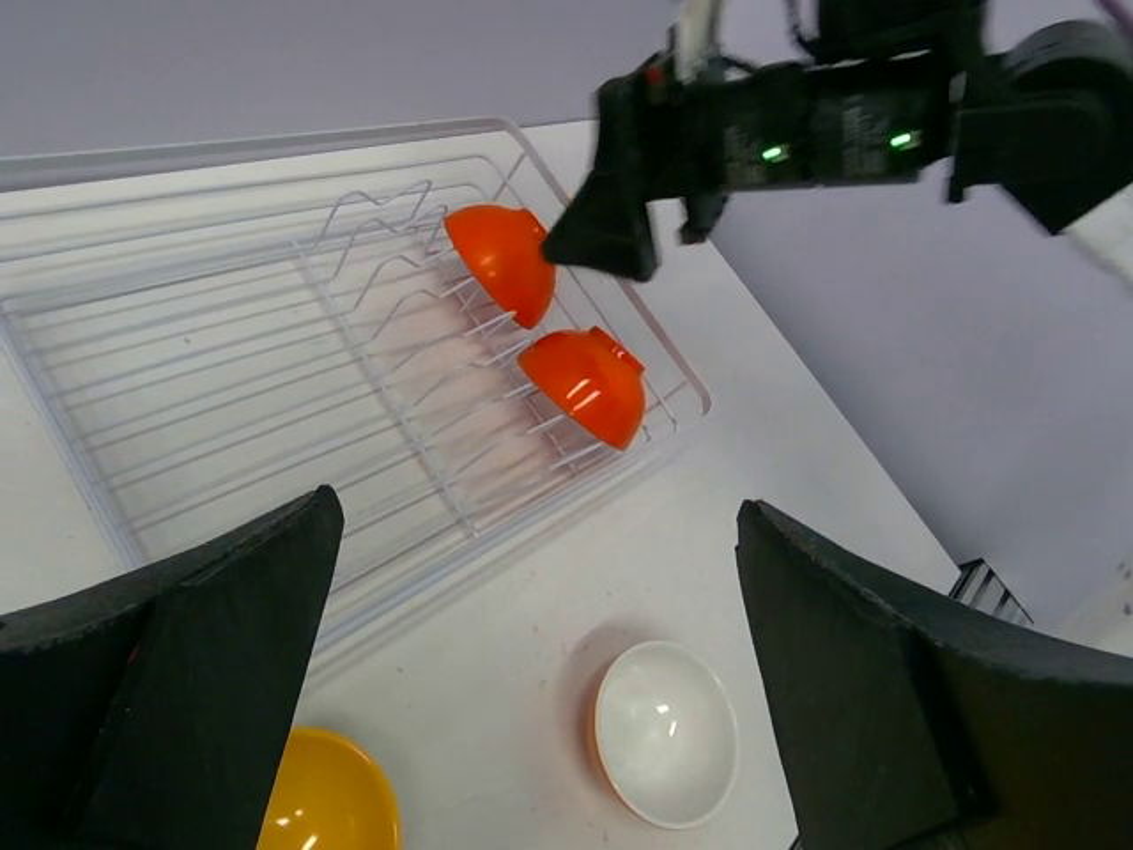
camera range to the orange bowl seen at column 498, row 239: 52.2 cm
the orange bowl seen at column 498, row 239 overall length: 9.5 cm
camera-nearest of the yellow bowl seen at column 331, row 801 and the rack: The yellow bowl
